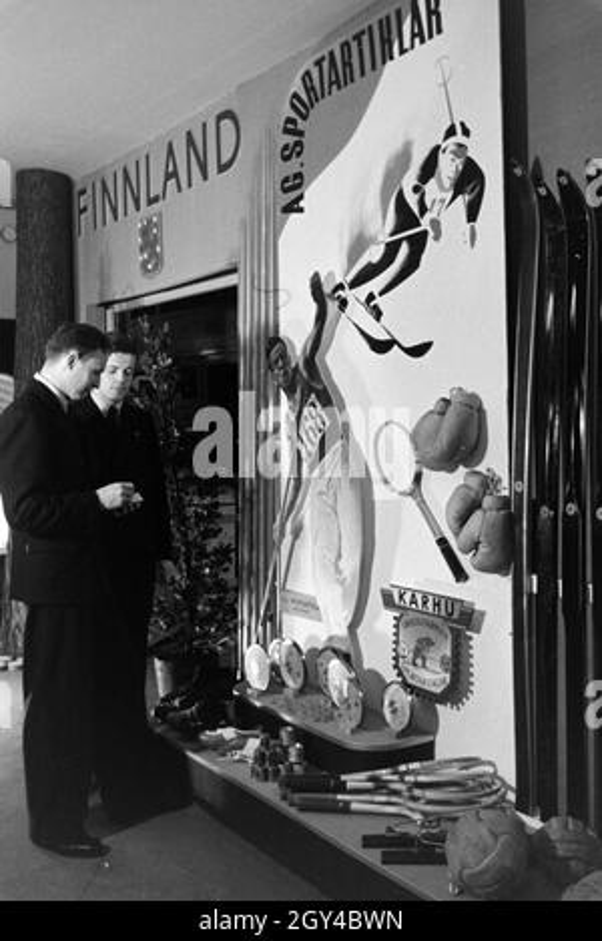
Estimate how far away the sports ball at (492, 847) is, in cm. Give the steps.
Endpoints: (487, 808), (487, 899)
Real span ≈ 21.8 cm
Span in pixels = 899 - 808 = 91 px
Focal length ≈ 910 px
Depth = focal length · real span / span in pixels = 910 · 21.8 / 91 = 218.0 cm
